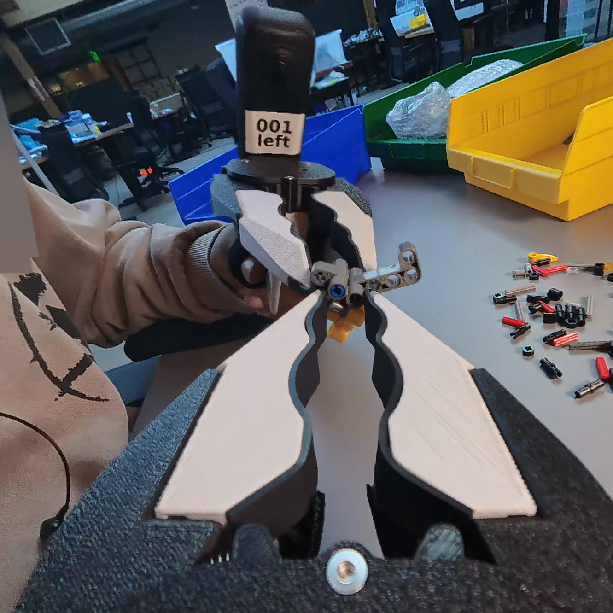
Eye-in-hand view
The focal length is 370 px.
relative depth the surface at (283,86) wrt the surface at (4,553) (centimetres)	6.0
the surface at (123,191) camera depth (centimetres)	504.6
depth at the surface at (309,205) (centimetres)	25.4
